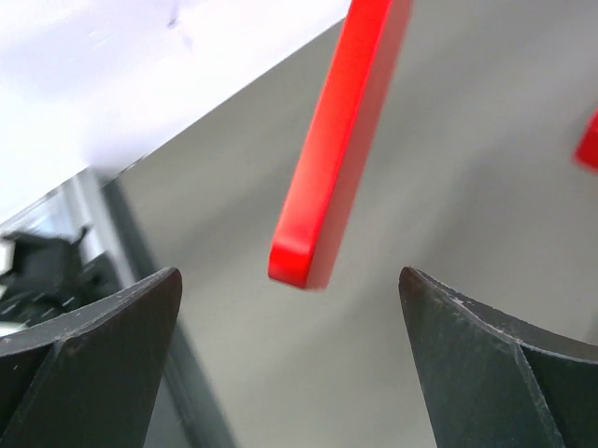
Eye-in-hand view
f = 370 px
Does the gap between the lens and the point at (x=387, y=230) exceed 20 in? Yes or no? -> no
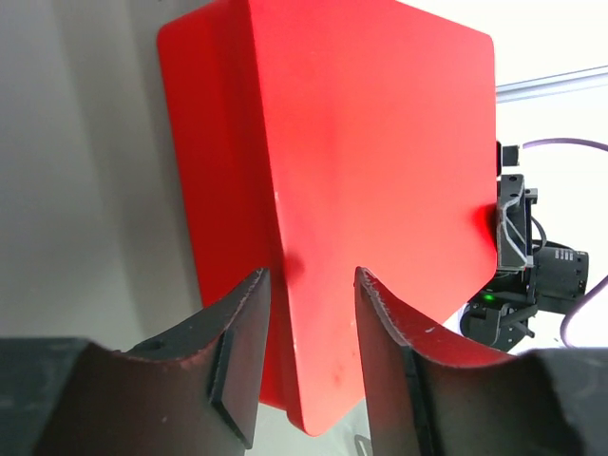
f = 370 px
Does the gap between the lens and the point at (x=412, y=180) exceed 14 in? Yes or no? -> no
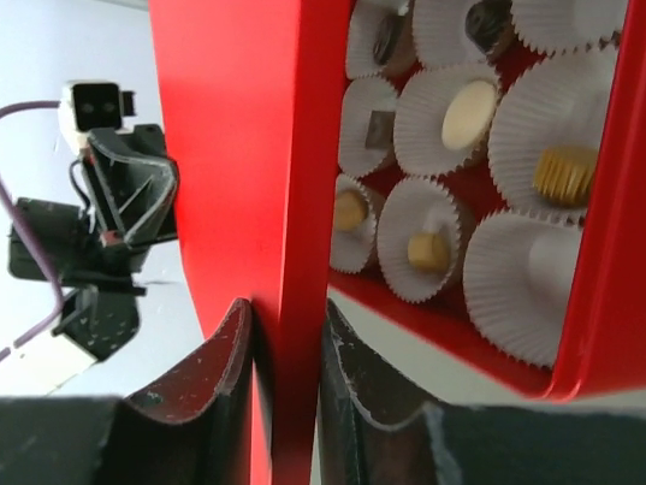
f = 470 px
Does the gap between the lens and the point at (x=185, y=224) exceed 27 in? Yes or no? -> no
